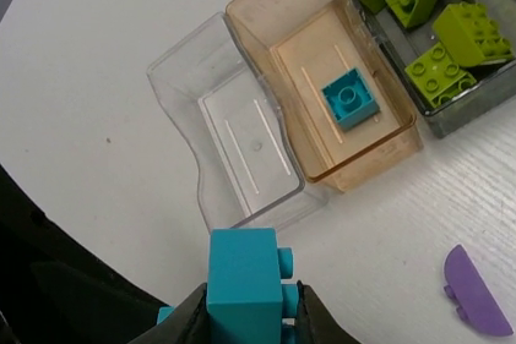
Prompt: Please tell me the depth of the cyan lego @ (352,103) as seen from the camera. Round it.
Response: around 14 inches

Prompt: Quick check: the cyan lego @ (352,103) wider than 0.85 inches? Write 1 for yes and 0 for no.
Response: 1

